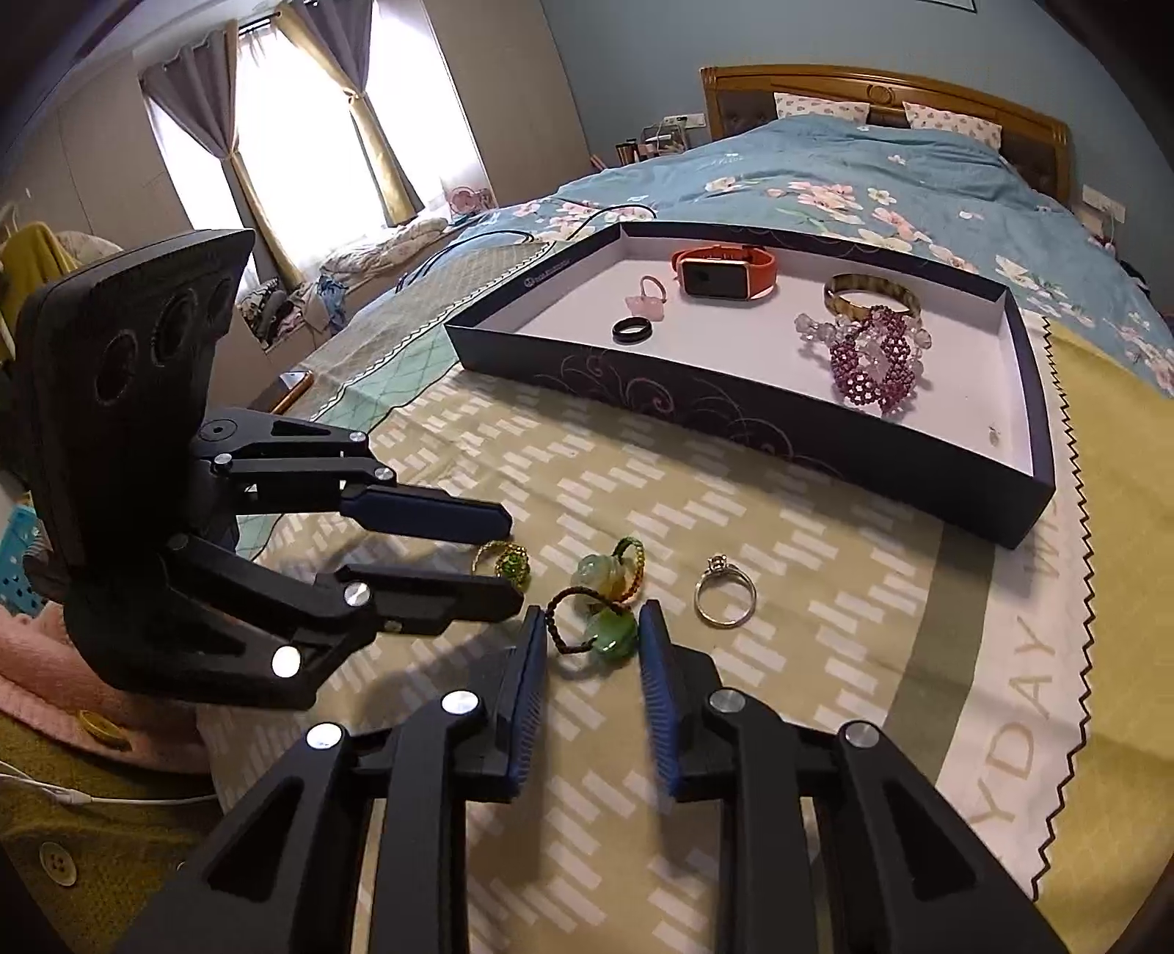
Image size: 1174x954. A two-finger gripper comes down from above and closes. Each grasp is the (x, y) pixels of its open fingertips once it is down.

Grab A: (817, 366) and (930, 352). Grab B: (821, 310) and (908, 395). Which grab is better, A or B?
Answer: A

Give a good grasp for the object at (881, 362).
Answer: [[795, 348], [955, 369]]

